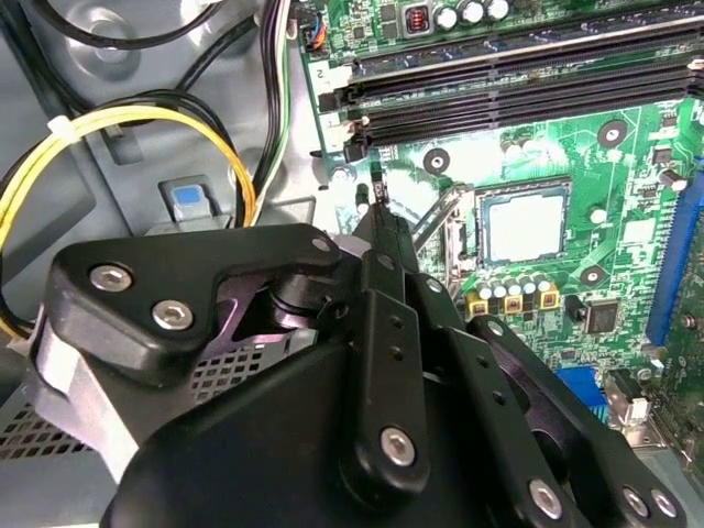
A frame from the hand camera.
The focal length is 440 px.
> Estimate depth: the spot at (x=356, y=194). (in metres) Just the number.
0.202
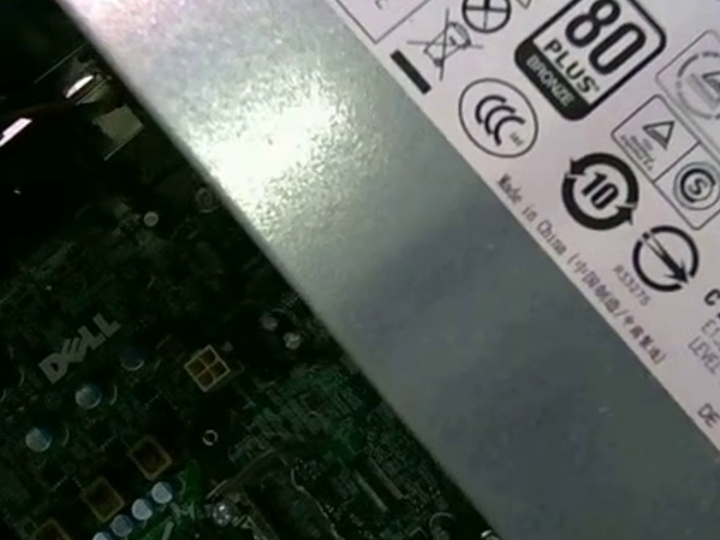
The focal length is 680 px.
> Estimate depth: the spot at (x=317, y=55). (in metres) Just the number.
0.064
